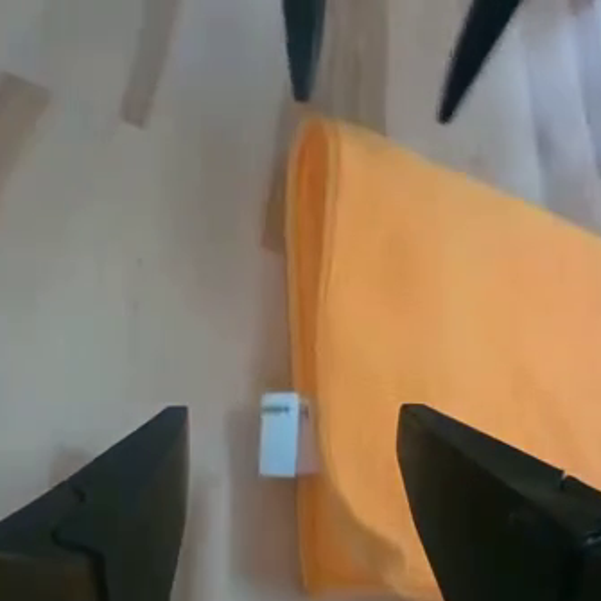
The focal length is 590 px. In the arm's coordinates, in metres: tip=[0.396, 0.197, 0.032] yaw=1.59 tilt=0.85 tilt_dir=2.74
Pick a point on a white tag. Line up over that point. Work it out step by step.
White tag: pixel (291, 460)
Going straight down, the gripper lands at: (201, 464)
Error right in the picture ≈ 0.024 m
Error up in the picture ≈ 0.003 m
Picture right, in the arm's axes = (cos(yaw), sin(yaw)) = (cos(1.59), sin(1.59)) = (-0.019, 1.000)
Picture up, in the arm's axes = (-sin(yaw), cos(yaw)) = (-1.000, -0.019)
Move = error right × picture right + error up × picture up = 0.024 × (-0.019, 1.000) + 0.003 × (-1.000, -0.019) = (-0.003, 0.024) m
Goal = tip + move = (0.396, 0.197) + (-0.003, 0.024) = (0.393, 0.221) m
Length of the move = √((-0.003)² + 0.024²) = 0.024 m
Lined up before the move (within 0.02 m)? 0.024 ≥ 0.02, so no
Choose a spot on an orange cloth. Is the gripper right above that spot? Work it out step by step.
Orange cloth: pixel (478, 313)
Going straight down, the gripper lands at: (201, 464)
Error right in the picture ≈ 0.097 m
Error up in the picture ≈ 0.057 m
Picture right, in the arm's axes = (cos(yaw), sin(yaw)) = (cos(1.59), sin(1.59)) = (-0.019, 1.000)
Picture up, in the arm's axes = (-sin(yaw), cos(yaw)) = (-1.000, -0.019)
Move = error right × picture right + error up × picture up = 0.097 × (-0.019, 1.000) + 0.057 × (-1.000, -0.019) = (-0.059, 0.096) m
Goal = tip + move = (0.396, 0.197) + (-0.059, 0.096) = (0.337, 0.293) m
Length of the move = √((-0.059)² + 0.096²) = 0.113 m
Lined up (within 0.02 m)? 0.113 ≥ 0.02, so no
